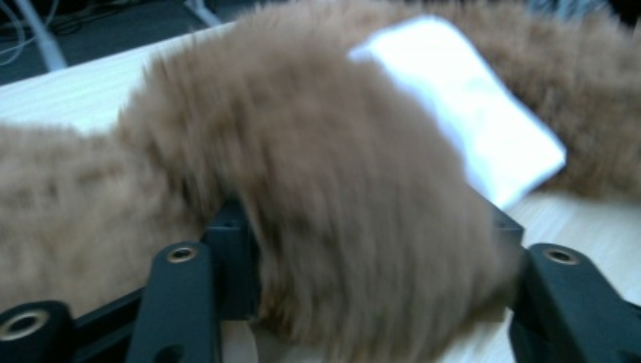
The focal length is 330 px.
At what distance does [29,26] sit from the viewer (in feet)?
5.116

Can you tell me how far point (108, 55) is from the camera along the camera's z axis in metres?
1.524

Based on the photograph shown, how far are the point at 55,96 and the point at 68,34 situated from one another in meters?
1.796

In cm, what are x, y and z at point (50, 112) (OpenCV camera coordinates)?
(-23.2, -5.9, 27.9)

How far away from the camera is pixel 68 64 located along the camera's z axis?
1.449 m

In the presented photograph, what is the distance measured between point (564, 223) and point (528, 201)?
27 millimetres

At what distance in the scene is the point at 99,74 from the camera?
12.62 inches

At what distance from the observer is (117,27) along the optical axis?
1.698m

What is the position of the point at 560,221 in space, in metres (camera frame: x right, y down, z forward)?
(0.174, 0.029, 0.237)

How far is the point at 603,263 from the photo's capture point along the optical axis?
216 mm

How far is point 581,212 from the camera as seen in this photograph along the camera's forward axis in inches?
9.61

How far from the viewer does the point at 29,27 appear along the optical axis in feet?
5.161

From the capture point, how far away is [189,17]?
6.030ft

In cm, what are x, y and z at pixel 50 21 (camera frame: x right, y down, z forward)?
(-133.8, -79.2, 161.5)
